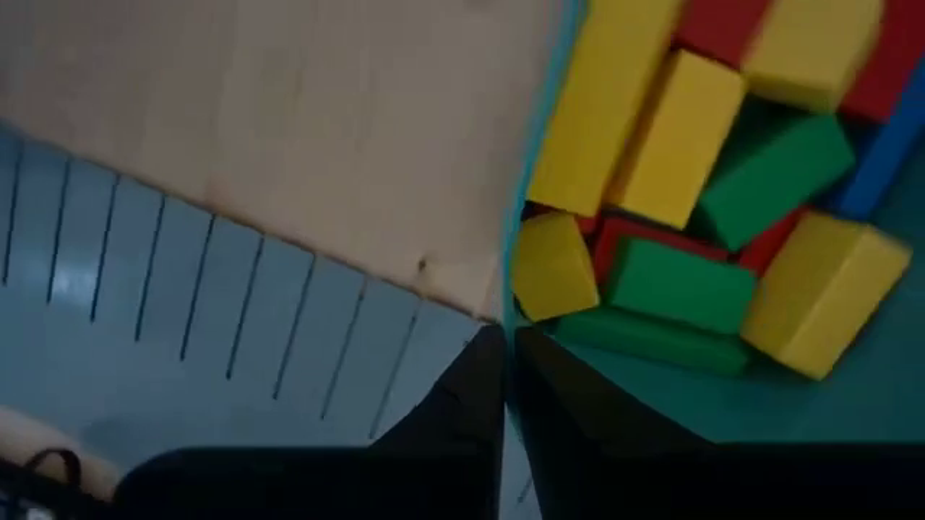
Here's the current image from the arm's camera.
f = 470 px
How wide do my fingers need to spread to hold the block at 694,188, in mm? 36
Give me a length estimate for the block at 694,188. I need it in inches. 2.6
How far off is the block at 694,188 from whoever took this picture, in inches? 7.8
